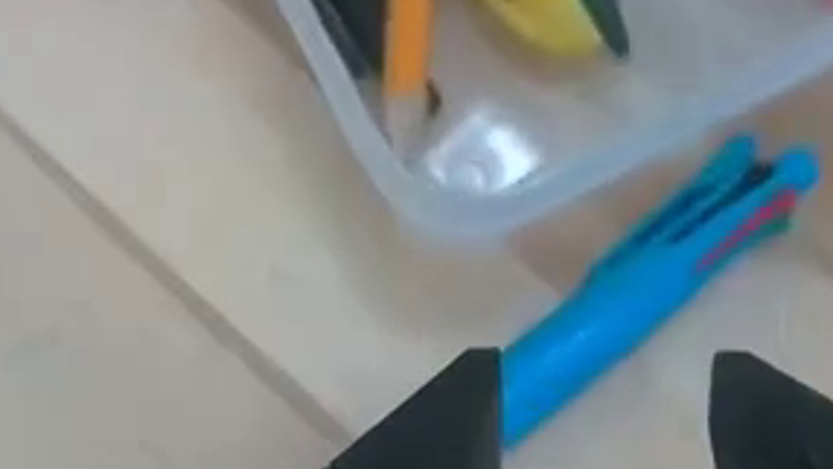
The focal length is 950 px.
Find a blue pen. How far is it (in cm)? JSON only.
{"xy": [648, 278], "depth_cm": 16.9}
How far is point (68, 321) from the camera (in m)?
0.162
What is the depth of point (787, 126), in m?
0.193
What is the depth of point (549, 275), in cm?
17.7
